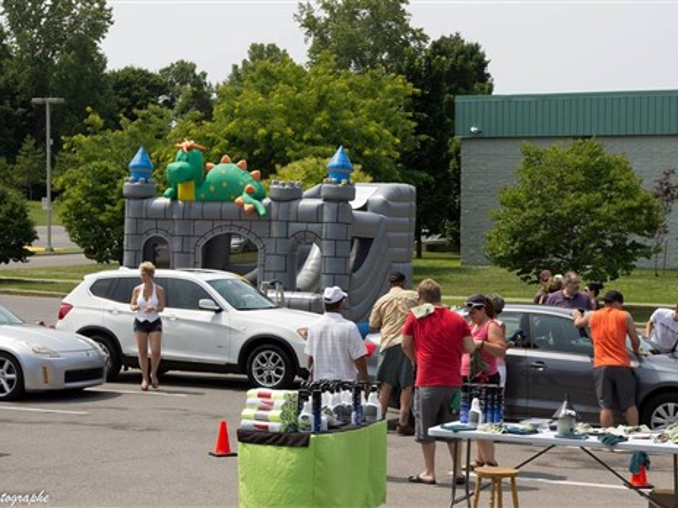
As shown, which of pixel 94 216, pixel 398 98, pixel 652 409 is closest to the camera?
pixel 652 409

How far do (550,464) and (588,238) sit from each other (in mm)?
21121

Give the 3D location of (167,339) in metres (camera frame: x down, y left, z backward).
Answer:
(1.16, 2.34, -18.47)

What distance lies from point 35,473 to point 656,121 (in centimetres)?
4006

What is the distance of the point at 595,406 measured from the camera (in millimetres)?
14064

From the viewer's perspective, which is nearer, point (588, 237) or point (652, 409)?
point (652, 409)

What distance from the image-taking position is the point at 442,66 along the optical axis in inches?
2462

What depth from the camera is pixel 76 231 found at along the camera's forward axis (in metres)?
43.8

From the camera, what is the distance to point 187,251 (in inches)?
1096

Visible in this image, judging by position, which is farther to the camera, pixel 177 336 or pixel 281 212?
pixel 281 212

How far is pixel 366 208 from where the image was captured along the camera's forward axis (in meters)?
28.6

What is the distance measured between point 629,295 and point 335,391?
2984cm

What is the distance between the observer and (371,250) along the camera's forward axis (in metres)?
28.1

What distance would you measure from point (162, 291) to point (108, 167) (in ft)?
89.6

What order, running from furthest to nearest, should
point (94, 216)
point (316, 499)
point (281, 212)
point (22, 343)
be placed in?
1. point (94, 216)
2. point (281, 212)
3. point (22, 343)
4. point (316, 499)

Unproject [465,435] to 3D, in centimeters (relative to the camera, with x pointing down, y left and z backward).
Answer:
(131, -91, -979)

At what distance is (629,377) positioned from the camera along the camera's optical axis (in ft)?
43.5

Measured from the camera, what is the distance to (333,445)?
9079 mm

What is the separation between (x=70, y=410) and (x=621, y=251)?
20.5 metres

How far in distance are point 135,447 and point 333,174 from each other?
14138mm

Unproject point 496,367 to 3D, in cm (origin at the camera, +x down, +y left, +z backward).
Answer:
(107, -148, -1280)

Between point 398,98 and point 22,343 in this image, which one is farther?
point 398,98

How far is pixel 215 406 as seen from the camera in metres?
16.5
